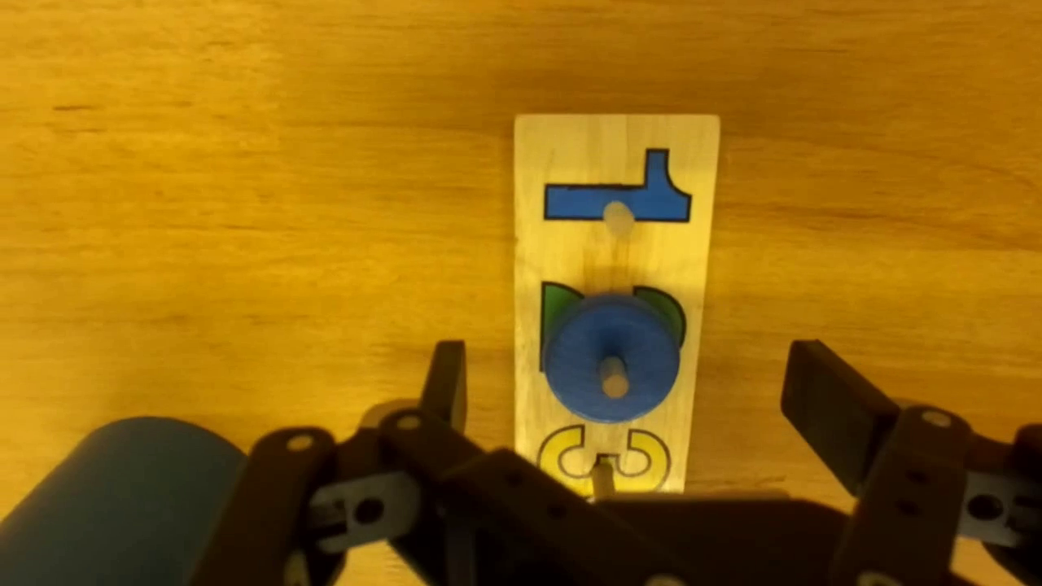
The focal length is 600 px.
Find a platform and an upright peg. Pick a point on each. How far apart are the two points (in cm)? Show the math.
Platform: pixel (562, 252), depth: about 17.5 cm
Upright peg: pixel (614, 378), depth: about 16.7 cm
Offset in the image plane: about 3.9 cm
Depth offset = 17.5 - 16.7 = 0.8 cm
Straight-line distance = sqrt(offset in the image plane^2 + depth offset^2) = sqrt(3.9^2 + 0.8^2) = 4.0 cm
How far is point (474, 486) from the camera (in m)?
0.088
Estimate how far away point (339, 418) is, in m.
0.199
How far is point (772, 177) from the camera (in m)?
0.168
